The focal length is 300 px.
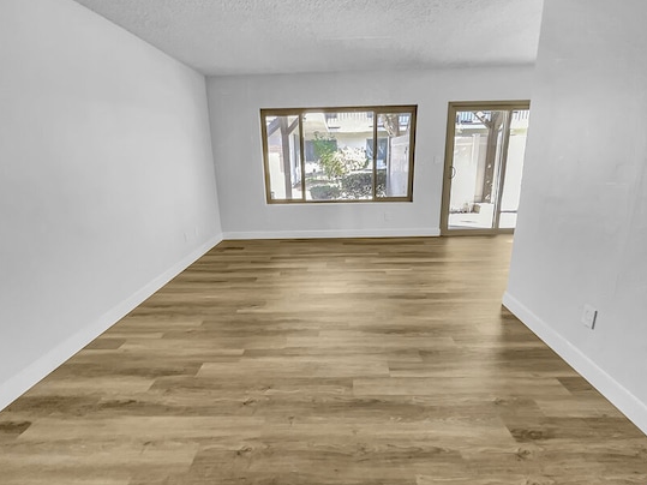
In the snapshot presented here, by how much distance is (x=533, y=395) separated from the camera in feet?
5.68

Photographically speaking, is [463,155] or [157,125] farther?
[463,155]

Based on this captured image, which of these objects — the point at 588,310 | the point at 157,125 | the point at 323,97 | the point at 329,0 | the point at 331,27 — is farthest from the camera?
the point at 323,97

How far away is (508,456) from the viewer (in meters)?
1.38

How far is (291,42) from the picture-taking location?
9.87 ft

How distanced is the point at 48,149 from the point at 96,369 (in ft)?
4.79

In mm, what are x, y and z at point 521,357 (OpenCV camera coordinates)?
(1334, 765, 2053)

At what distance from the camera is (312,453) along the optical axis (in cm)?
143

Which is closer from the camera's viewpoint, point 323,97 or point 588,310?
point 588,310

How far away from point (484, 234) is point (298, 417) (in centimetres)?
433

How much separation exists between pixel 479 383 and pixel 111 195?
3055mm

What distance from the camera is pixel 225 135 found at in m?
4.55

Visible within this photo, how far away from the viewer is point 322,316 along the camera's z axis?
2.63m

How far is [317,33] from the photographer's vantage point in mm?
2765

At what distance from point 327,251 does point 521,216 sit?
2.45m

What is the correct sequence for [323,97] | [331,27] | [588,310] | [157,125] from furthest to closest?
[323,97] → [157,125] → [331,27] → [588,310]

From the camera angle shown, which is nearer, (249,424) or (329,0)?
(249,424)

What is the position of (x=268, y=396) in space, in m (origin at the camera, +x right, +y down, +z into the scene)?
(-0.31, 0.88, 1.78)

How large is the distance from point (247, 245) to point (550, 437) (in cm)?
402

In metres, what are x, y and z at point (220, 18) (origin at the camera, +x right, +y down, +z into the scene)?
(-0.84, -1.83, 2.43)

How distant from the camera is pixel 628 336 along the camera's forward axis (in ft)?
5.11

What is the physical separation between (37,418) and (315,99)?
171 inches

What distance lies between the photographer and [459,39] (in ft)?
9.81
